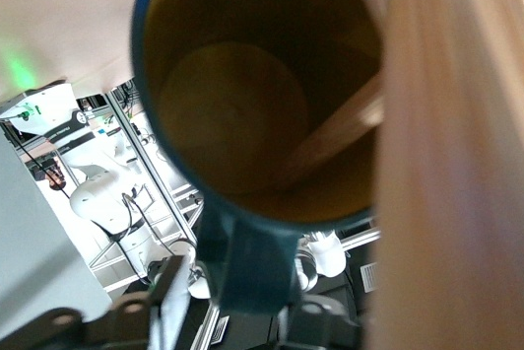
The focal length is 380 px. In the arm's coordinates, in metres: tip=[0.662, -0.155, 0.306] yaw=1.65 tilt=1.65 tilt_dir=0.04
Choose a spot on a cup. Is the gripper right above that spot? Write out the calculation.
Cup: at (255, 36)
Spot straight below the gripper: above the image
Offset right in the image ≈ 0.060 m
Offset up in the image ≈ -0.018 m
Image right, in the arm's axes = (cos(yaw), sin(yaw)) = (cos(1.65), sin(1.65)) = (-0.079, 0.997)
Image up, in the arm's axes = (-sin(yaw), cos(yaw)) = (-0.997, -0.079)
Move = offset right * image right + offset up * image up = 0.060 * (-0.079, 0.997) + (-0.018) * (-0.997, -0.079) = (0.013, 0.061) m
New position = tip + move = (0.662, -0.155) + (0.013, 0.061) = (0.675, -0.094) m
Distance to move = sqrt(0.013^2 + 0.061^2) = 0.062 m
Lined up (within 0.02 m)? 0.062 >= 0.02, so no
